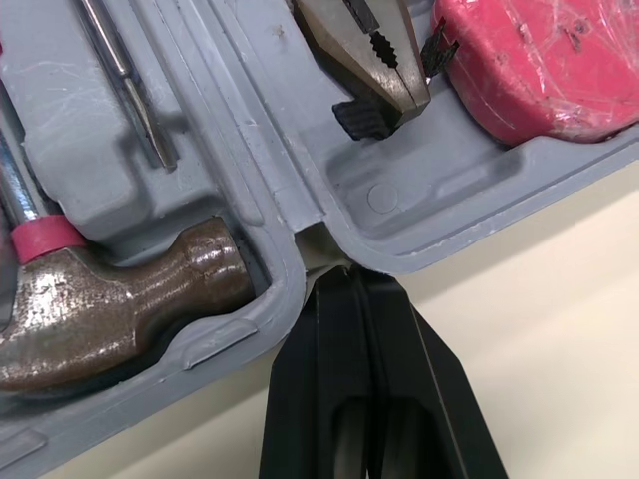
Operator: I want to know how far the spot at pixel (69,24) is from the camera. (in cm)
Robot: Around 9.1 centimetres.
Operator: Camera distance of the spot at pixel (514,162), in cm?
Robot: It's about 10.0 centimetres away.
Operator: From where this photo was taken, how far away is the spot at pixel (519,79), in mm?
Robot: Depth: 97 millimetres.
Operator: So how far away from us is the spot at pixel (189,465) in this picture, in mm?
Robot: Approximately 91 millimetres.
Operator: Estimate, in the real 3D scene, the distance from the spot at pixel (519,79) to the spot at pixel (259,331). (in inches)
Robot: I'd say 3.5 inches.
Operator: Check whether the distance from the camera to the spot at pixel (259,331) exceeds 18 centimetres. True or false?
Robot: false
